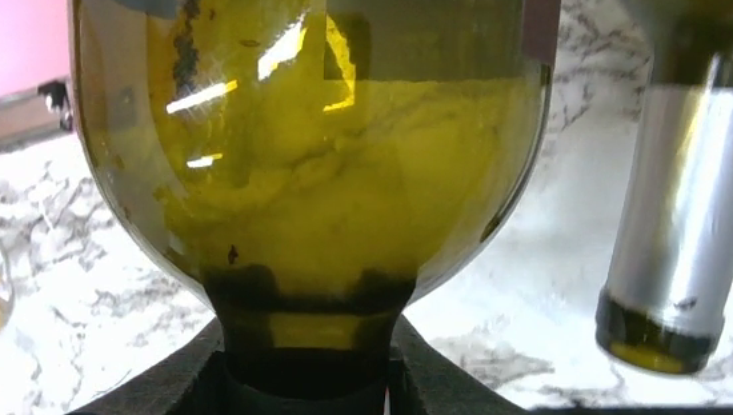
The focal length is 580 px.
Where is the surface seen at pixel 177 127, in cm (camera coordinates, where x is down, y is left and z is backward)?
(-1.0, 2.3, -7.0)

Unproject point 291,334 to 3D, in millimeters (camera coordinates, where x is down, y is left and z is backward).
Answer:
(19, 12, -87)

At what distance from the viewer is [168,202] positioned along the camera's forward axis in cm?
7.5

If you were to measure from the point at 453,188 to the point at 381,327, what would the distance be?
0.090 ft

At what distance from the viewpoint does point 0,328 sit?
14.11 inches

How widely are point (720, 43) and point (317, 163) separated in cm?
10.5

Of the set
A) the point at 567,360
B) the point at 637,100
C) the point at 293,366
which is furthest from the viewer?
the point at 567,360

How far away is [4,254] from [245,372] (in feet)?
1.08

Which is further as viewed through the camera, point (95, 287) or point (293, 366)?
point (95, 287)

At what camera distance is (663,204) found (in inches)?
5.44

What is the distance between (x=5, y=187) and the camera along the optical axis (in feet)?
1.12

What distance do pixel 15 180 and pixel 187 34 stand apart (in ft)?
1.08

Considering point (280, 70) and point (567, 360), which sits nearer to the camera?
point (280, 70)

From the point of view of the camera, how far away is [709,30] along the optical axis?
129 mm

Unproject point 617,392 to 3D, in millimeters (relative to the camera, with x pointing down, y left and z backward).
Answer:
(75, -101, -235)

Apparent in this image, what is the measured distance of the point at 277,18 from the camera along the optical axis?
6.5cm

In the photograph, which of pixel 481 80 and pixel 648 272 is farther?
pixel 648 272

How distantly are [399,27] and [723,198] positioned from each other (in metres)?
0.10

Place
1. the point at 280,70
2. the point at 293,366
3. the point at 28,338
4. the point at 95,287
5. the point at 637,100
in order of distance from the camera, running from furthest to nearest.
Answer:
the point at 28,338
the point at 95,287
the point at 637,100
the point at 293,366
the point at 280,70

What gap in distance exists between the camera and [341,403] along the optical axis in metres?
0.09

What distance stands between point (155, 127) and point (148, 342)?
0.28m

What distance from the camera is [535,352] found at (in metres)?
0.24

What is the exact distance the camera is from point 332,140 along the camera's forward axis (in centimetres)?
6.9
